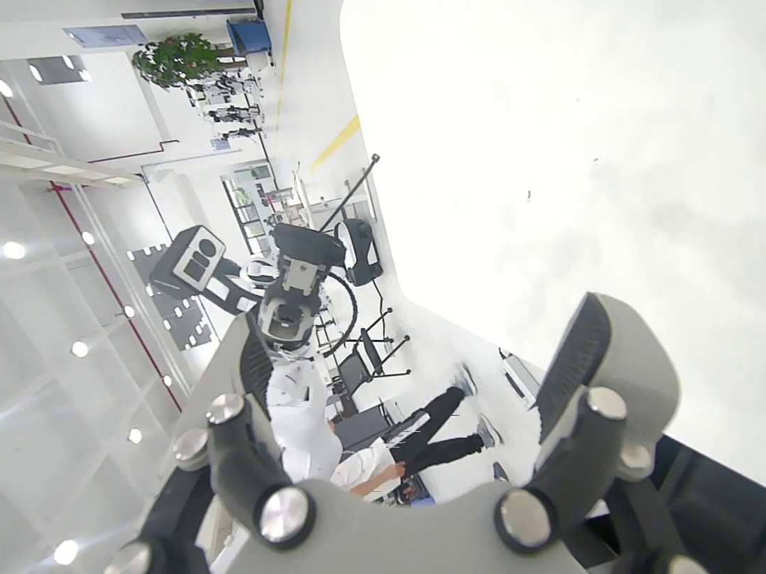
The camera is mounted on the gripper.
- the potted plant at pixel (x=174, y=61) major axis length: 109 cm
